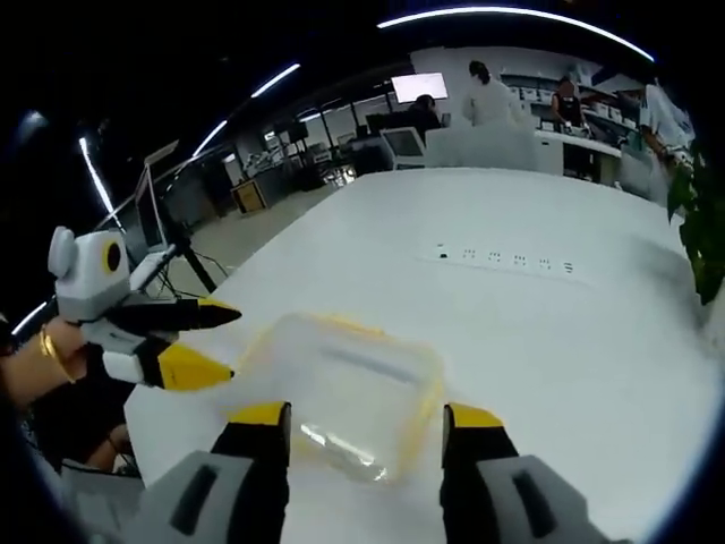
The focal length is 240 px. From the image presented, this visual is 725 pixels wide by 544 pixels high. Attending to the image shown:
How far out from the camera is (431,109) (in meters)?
1.58

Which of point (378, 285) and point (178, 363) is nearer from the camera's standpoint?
point (178, 363)

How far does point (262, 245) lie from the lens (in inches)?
102.65

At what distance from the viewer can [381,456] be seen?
0.17 m

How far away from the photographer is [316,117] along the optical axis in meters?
4.05

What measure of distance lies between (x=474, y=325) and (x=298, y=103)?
5.58 metres

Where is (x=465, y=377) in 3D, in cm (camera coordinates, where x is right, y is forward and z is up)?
(9.9, 20.8, -8.7)

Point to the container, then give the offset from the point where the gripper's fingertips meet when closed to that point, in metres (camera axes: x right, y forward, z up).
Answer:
(340, 391), offset (-0.036, 0.109, -0.053)

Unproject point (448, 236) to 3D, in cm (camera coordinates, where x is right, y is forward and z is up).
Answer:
(15.3, 40.7, 9.7)

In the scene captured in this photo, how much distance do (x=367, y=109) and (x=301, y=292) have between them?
5193mm

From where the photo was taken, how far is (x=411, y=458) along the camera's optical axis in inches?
6.45

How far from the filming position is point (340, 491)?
15.2 centimetres

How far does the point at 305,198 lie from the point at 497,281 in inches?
154.28

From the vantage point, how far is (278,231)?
2.80 meters

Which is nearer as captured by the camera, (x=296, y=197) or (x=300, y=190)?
(x=296, y=197)

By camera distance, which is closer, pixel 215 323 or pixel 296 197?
pixel 215 323

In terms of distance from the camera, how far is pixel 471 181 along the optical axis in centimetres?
61.5

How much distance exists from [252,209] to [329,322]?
4.66 m
